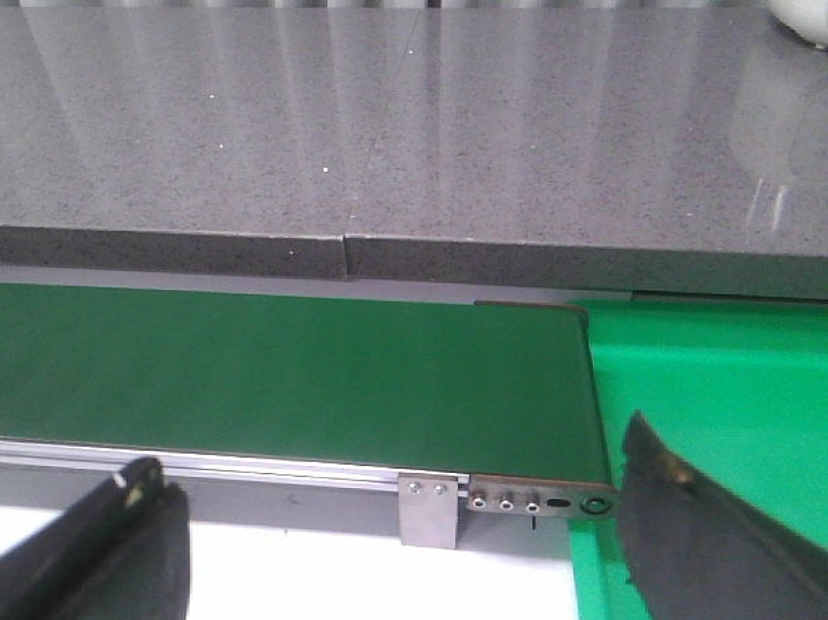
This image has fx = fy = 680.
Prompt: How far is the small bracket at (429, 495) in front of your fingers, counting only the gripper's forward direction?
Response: 22.5 cm or so.

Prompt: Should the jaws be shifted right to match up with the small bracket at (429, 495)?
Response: yep

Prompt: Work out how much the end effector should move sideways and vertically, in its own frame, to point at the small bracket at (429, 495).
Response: Move 2.2 cm to the right and 15.9 cm down.

